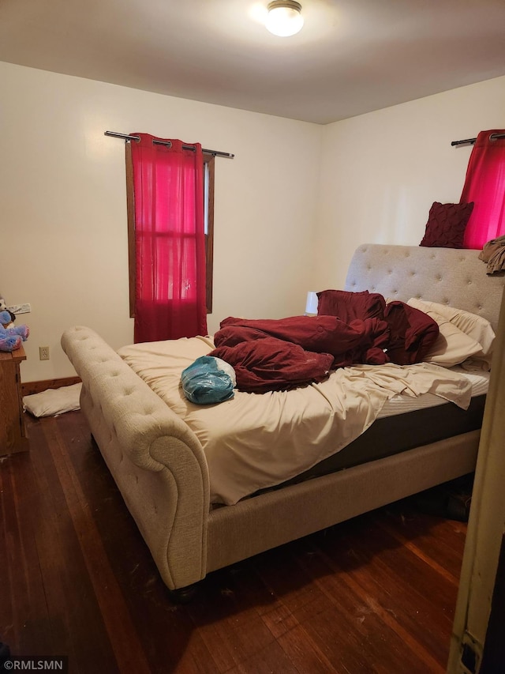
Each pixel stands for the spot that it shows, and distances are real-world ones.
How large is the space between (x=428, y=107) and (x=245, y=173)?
1608mm

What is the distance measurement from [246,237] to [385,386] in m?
2.52

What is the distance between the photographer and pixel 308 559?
5.99 feet

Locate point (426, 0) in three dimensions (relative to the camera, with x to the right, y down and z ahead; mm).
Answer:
(789, -1524, 1921)

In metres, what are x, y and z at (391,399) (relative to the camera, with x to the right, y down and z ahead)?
(0.64, 0.29, 1.96)

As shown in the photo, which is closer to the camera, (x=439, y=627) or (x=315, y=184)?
(x=439, y=627)

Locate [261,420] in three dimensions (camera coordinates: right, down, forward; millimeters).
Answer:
(35, 321, 1625)

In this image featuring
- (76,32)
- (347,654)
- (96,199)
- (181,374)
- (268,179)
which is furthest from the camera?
(268,179)

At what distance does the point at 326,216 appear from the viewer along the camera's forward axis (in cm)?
441

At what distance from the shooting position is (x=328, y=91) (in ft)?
10.6

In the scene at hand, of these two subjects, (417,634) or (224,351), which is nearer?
(417,634)

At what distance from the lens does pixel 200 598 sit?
63.3 inches

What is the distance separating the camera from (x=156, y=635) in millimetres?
1443

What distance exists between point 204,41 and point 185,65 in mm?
427

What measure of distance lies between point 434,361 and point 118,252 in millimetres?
2567

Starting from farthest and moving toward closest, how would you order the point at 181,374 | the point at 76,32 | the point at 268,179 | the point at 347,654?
the point at 268,179
the point at 76,32
the point at 181,374
the point at 347,654

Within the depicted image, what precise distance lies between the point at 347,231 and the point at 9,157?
2919 mm

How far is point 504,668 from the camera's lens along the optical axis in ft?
1.22

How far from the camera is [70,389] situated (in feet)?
11.1

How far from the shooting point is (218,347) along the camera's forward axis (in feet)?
7.65

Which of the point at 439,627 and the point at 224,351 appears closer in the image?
the point at 439,627

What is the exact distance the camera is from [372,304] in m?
2.72

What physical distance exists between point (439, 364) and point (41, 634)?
2221 millimetres
